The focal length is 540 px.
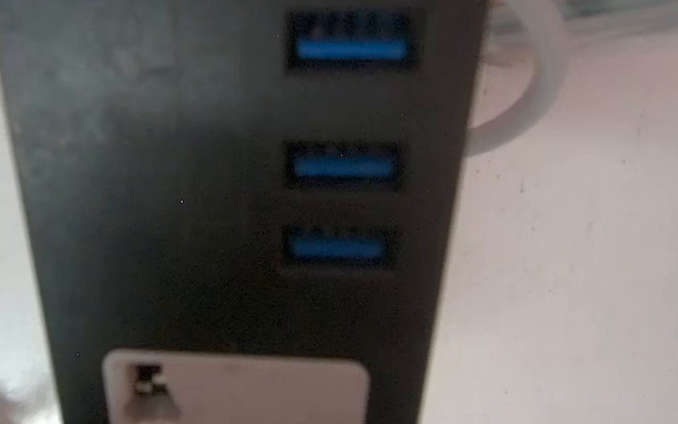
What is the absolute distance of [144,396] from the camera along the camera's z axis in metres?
0.067

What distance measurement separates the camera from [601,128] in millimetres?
200

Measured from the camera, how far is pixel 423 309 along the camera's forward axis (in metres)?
0.065

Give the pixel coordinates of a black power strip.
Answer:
(194, 91)

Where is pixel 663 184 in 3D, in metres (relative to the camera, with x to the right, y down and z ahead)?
(0.105, -0.011, 0.208)

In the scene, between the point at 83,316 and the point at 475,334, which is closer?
the point at 83,316

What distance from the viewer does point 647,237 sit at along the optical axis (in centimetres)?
21.0

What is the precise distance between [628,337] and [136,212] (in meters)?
0.201

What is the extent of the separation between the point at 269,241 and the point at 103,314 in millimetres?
22

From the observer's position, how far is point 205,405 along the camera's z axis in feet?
0.221

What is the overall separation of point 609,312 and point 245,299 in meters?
0.181

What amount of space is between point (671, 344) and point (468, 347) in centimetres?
7.1

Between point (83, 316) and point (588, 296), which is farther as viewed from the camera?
point (588, 296)

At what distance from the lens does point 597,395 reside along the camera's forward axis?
0.708 feet

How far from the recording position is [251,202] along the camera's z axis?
0.057 meters

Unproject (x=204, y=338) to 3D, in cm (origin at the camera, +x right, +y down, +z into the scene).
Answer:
(-1.6, 1.4, 6.3)

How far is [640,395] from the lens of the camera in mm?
219

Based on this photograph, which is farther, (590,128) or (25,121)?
(590,128)
